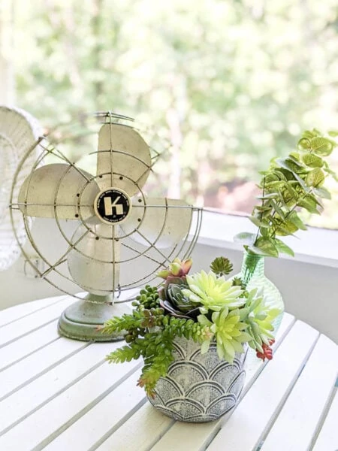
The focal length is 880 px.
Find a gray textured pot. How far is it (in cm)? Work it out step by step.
Position in the image: (199, 384)
Edges: (151, 402), (242, 367)
Apparent size = √((242 - 151)² + (402 - 367)²) = 97 px
Real size ≈ 12.5 cm
Distance from the camera = focal length × real size / apparent size = 880 × 12.5 / 97 = 113.4 cm
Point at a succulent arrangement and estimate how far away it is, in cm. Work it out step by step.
Position in the image: (192, 319)
Edges: (105, 331), (278, 310)
Apparent size = √((278 - 105)² + (331 - 310)²) = 174 px
Real size ≈ 21.9 cm
Distance from the camera = focal length × real size / apparent size = 880 × 21.9 / 174 = 110.8 cm
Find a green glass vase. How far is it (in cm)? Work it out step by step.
Position in the image: (261, 283)
Edges: (244, 252), (281, 320)
Apparent size = √((281 - 244)² + (320 - 252)²) = 77 px
Real size ≈ 11.6 cm
Distance from the camera = focal length × real size / apparent size = 880 × 11.6 / 77 = 132.6 cm
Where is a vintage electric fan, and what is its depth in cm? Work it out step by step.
Position in the image: (104, 218)
Edges: (97, 114), (110, 337)
Apparent size = √((110 - 97)² + (337 - 114)²) = 223 px
Real size ≈ 33.8 cm
Distance from the camera = focal length × real size / apparent size = 880 × 33.8 / 223 = 133.4 cm
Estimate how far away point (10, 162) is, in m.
1.748
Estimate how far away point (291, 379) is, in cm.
125.4
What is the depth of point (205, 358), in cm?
111.4
